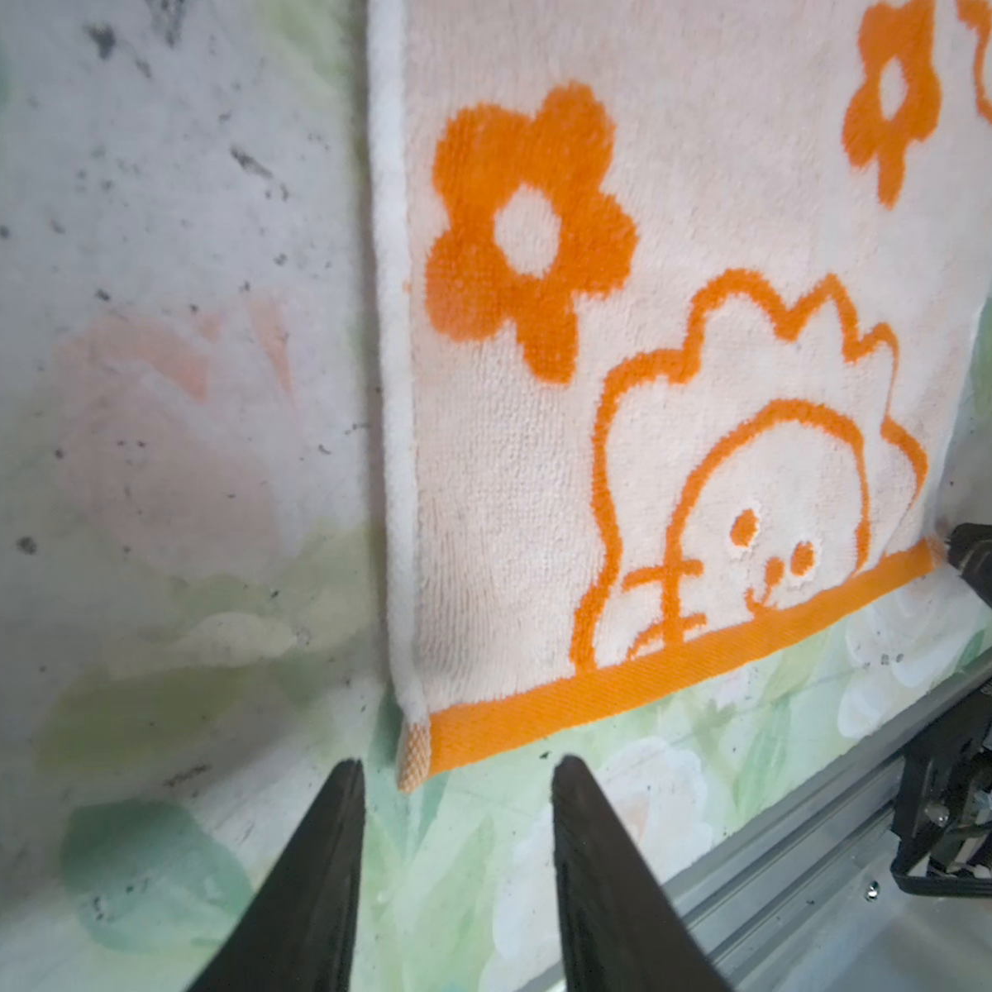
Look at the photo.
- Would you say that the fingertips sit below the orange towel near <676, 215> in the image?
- Yes.
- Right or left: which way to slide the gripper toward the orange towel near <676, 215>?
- Right!
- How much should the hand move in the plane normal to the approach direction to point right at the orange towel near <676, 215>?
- Go 0.051 m to the right and 0.081 m up.
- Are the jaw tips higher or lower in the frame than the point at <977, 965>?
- The jaw tips are higher in the frame.
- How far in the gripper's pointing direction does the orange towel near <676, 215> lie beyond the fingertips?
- 0.078 m more.
